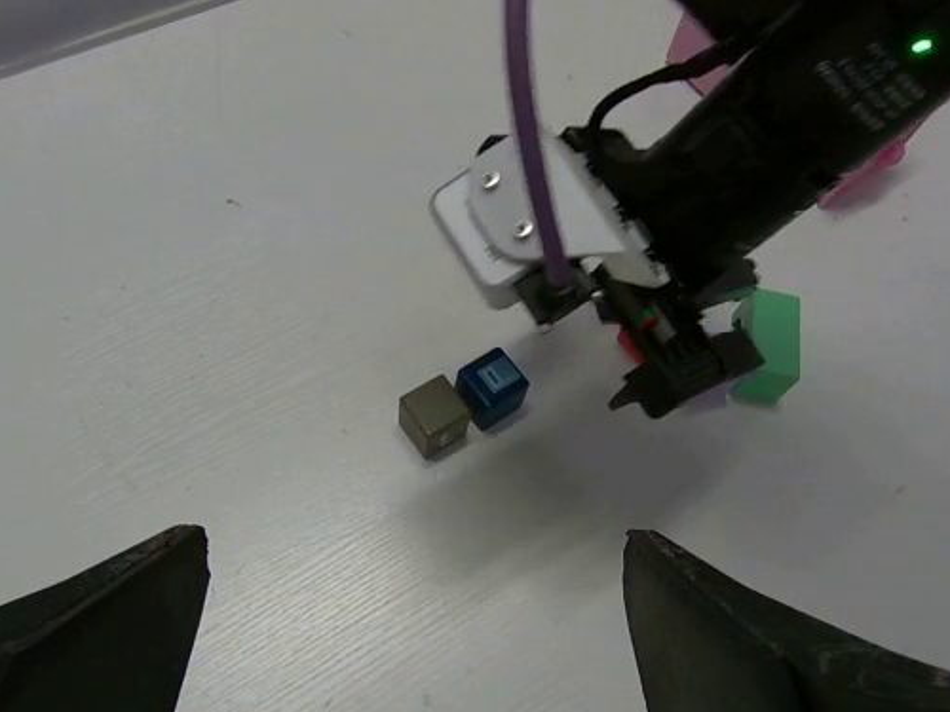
Estimate the distance from the camera to the grey block at x=434, y=414. approximately 39.8 centimetres
Planning a pinch grasp: is the grey block at x=434, y=414 narrower than the 2 centimetres finger gap? no
distance from camera to the dark blue cube at x=493, y=386? approximately 40.7 centimetres
What gripper opening do I need for the dark blue cube at x=493, y=386? approximately 3.4 centimetres
how far away is the green block at x=766, y=316 from the camera in this shot approximately 44.0 centimetres
